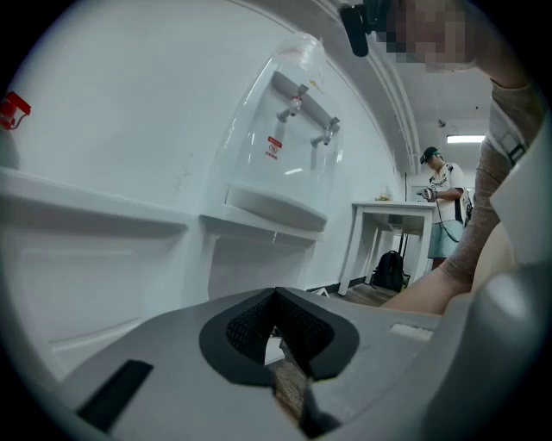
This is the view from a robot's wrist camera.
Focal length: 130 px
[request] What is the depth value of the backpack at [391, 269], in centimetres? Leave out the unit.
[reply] 132.8
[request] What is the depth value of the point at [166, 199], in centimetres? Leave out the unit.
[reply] 34.3
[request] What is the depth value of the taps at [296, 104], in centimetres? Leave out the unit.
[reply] 21.3
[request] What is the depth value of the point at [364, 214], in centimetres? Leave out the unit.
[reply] 100.6
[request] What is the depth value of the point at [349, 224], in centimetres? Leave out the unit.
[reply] 100.5
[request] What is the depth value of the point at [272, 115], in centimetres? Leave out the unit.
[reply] 24.1
